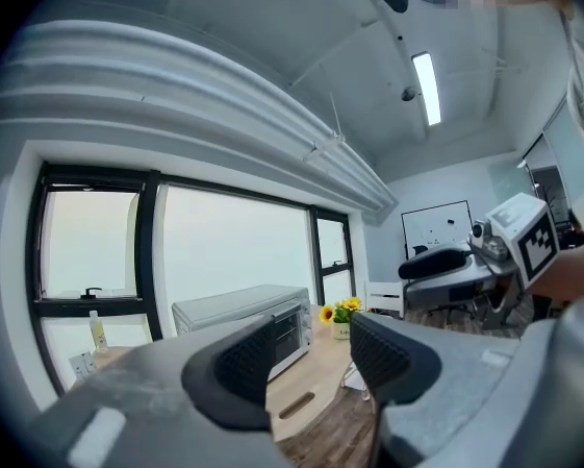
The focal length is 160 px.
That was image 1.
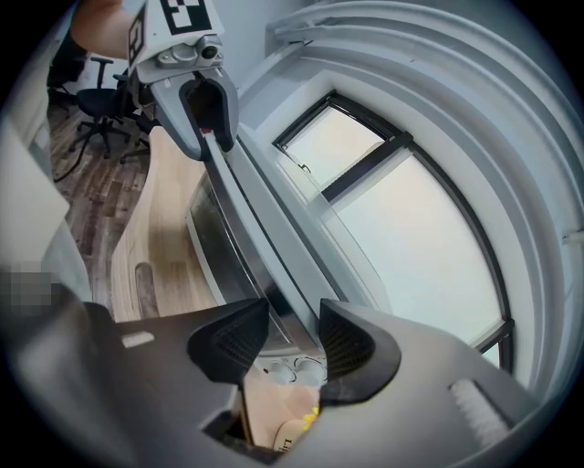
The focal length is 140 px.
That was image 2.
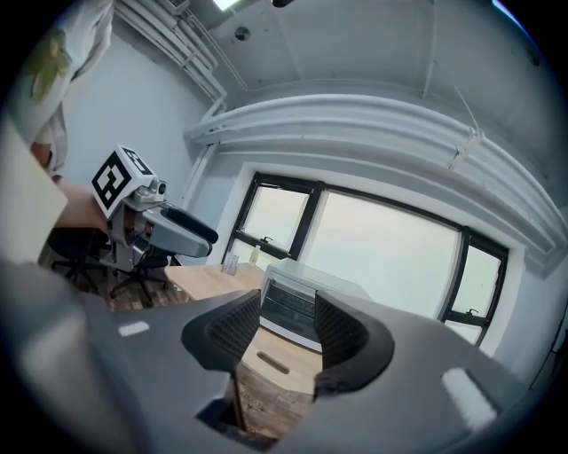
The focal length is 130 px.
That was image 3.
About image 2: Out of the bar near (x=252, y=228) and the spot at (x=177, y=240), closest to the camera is the bar near (x=252, y=228).
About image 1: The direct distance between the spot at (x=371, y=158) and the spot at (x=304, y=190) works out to 2.30 metres.
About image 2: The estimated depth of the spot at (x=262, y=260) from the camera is 0.10 metres.
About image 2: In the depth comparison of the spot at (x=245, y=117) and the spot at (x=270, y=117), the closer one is the spot at (x=270, y=117).
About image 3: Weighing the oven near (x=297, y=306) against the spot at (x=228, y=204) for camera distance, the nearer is the oven near (x=297, y=306).
